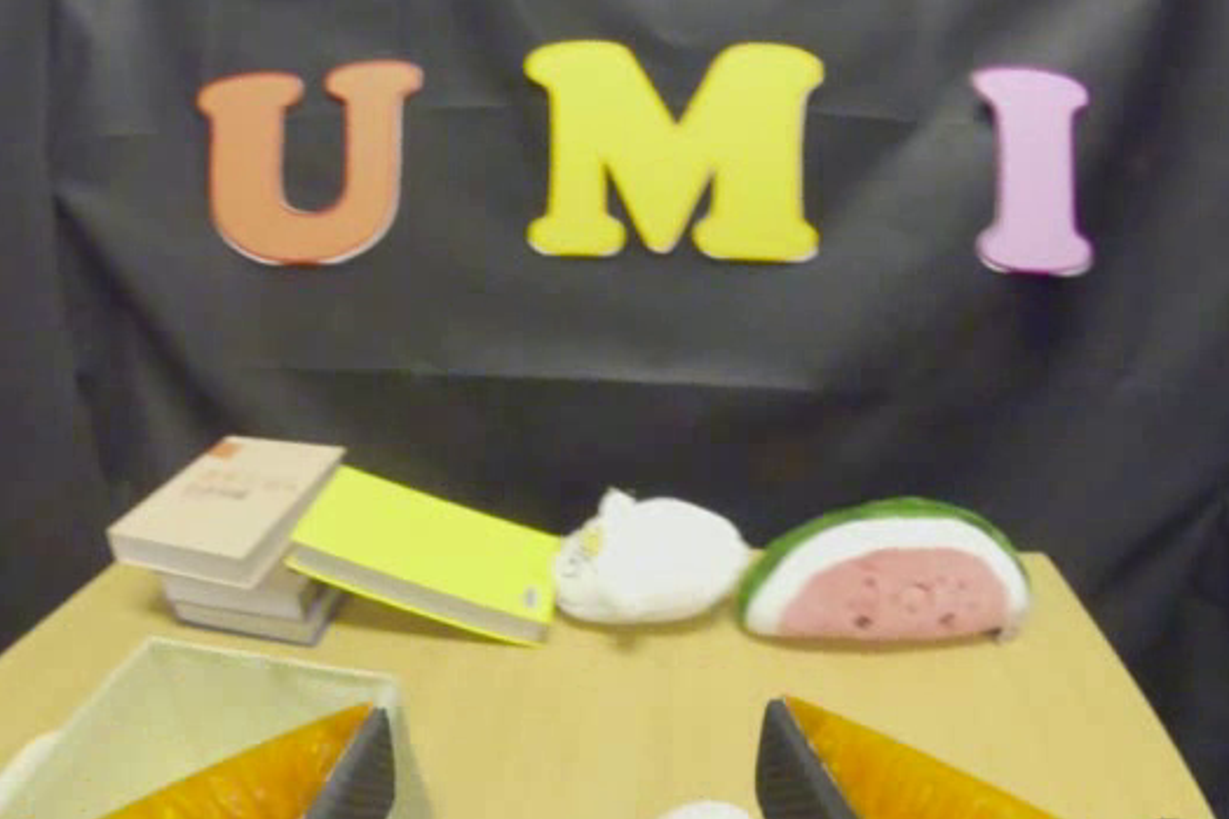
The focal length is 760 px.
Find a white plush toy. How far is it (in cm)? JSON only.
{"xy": [648, 566], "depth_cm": 67.7}
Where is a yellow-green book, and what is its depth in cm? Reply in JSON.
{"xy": [388, 543], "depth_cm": 69.6}
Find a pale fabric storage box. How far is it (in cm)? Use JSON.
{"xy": [191, 700], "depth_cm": 44.1}
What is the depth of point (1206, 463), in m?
0.773
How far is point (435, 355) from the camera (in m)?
0.951
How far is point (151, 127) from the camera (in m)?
0.936
